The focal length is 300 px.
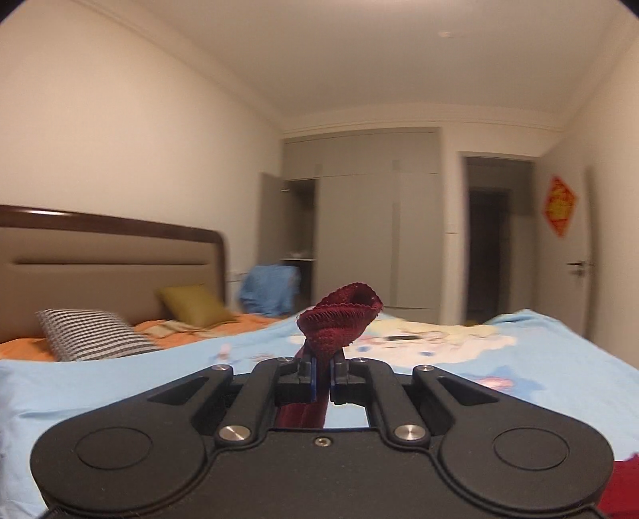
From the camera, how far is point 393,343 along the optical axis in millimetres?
1216

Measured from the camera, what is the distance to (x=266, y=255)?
303.0 centimetres

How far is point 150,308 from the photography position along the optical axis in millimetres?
1489

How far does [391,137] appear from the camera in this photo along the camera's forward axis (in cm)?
275.3

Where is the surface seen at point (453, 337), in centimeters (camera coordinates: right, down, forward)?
(59.9, 29.0, 126.8)

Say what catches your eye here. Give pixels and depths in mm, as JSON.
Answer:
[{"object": "padded headboard", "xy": [112, 248], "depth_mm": 1283}, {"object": "striped pillow", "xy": [92, 333], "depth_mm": 853}, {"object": "olive cushion", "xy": [196, 306], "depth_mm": 1614}, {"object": "cuff", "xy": [340, 319], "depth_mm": 141}, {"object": "red ornament", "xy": [559, 206], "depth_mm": 1866}, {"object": "grey wardrobe", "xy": [376, 224], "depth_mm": 2831}]

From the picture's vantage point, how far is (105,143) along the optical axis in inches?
52.08

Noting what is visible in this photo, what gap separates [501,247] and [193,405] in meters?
4.49

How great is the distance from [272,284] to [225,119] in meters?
1.54

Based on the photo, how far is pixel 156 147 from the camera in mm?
1696

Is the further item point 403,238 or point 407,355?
point 403,238

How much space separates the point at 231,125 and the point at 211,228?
967mm

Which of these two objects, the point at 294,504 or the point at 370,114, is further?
the point at 370,114

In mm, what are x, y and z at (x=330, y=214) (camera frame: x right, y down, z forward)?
(73, -601, 2986)

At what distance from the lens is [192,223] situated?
2.10 m

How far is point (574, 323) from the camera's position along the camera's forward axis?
161.9cm

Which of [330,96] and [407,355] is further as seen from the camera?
[330,96]

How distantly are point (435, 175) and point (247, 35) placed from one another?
2103 mm
